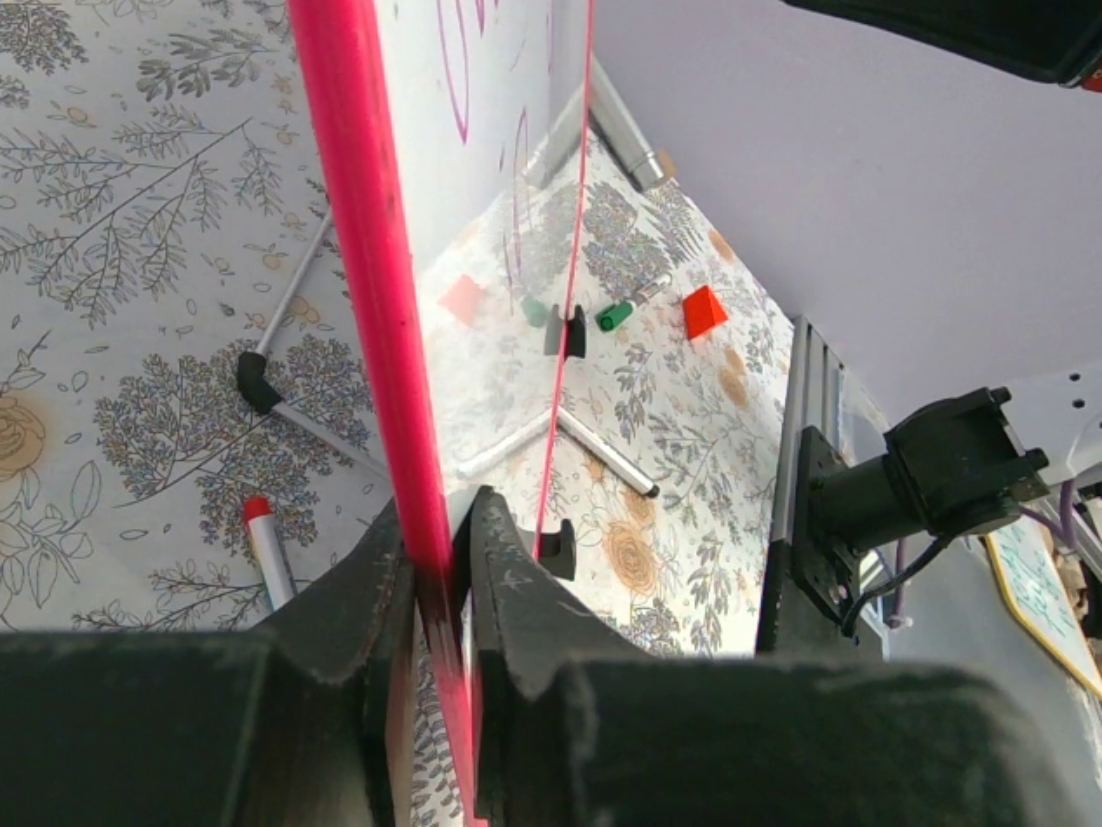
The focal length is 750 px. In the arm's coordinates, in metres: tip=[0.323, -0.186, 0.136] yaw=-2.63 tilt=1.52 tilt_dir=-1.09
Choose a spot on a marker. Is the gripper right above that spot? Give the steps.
Marker: pixel (255, 509)
Where the gripper would land: (192, 674)
Error right in the image ≈ 0.009 m
Error up in the image ≈ 0.059 m
Image right, in the arm's axes = (cos(yaw), sin(yaw)) = (cos(-2.63), sin(-2.63)) = (-0.872, -0.490)
Image up, in the arm's axes = (-sin(yaw), cos(yaw)) = (0.490, -0.872)
Move = error right × image right + error up × image up = 0.009 × (-0.872, -0.490) + 0.059 × (0.490, -0.872) = (0.021, -0.056) m
Goal = tip + move = (0.323, -0.186) + (0.021, -0.056) = (0.344, -0.242) m
Length of the move = √(0.021² + (-0.056)²) = 0.060 m
Lined up (within 0.02 m)? 0.060 ≥ 0.02, so no
